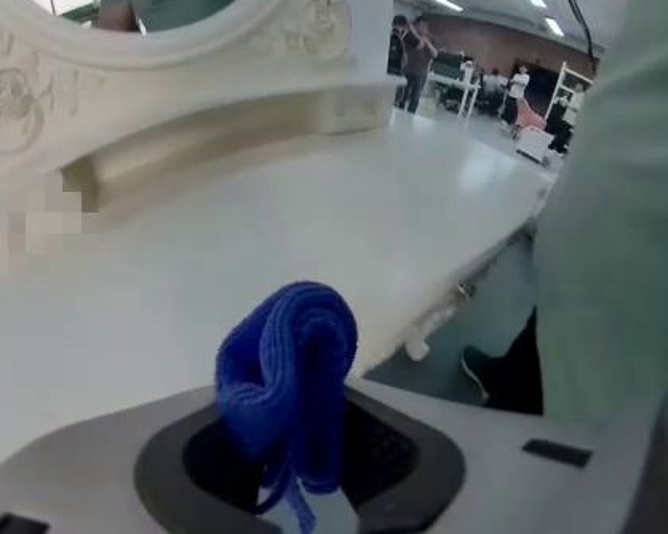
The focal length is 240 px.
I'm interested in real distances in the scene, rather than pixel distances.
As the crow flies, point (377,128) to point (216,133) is 30 cm.
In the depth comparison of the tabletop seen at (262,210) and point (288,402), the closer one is point (288,402).
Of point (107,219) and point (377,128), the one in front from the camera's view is point (107,219).
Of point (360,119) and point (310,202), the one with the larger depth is point (360,119).
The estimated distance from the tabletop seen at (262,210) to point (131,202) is 18 cm.
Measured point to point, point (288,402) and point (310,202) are 22 cm apart.
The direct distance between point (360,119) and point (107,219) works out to 42 cm.
